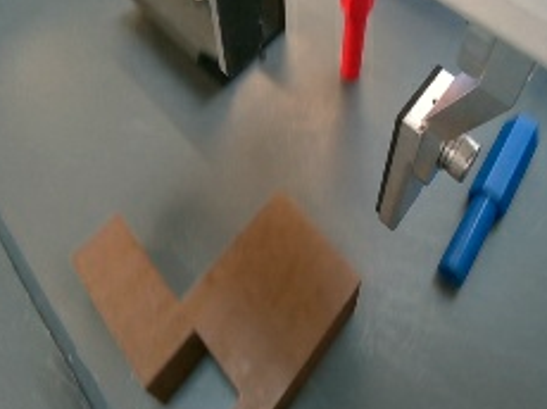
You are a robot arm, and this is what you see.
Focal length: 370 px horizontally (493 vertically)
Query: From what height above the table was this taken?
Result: Approximately 0.205m
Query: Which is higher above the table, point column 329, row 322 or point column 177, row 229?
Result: Point column 329, row 322
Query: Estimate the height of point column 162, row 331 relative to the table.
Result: Approximately 0.030m
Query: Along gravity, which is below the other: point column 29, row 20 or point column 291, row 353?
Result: Point column 29, row 20
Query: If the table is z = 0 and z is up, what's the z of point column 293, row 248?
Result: Approximately 0.030m
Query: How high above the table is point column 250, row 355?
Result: Approximately 0.030m
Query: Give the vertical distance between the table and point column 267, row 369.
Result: Approximately 0.030m
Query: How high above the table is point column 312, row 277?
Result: Approximately 0.030m
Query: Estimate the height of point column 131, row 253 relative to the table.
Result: Approximately 0.030m
